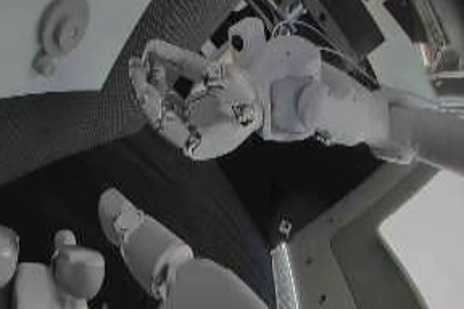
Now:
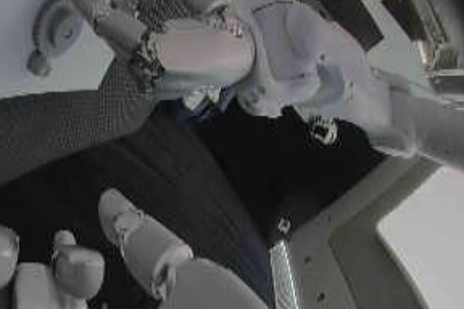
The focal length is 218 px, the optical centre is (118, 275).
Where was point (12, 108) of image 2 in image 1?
[16, 107]
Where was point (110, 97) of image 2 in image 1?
[111, 97]
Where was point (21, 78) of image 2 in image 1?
[26, 77]
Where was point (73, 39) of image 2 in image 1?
[77, 39]
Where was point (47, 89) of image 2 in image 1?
[51, 89]
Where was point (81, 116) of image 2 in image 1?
[83, 116]
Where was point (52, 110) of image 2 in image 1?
[55, 110]
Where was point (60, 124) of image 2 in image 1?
[63, 124]
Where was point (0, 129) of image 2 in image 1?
[4, 128]
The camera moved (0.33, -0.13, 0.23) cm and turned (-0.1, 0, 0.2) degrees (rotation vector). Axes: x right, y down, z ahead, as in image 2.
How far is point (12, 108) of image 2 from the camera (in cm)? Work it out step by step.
Same point in image 1: (16, 107)
Lens distortion: too large to triangulate
Estimated depth ≈ 20.7 cm
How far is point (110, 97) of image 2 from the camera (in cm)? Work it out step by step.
Same point in image 1: (111, 97)
Lens distortion: too large to triangulate
Estimated depth ≈ 37.2 cm
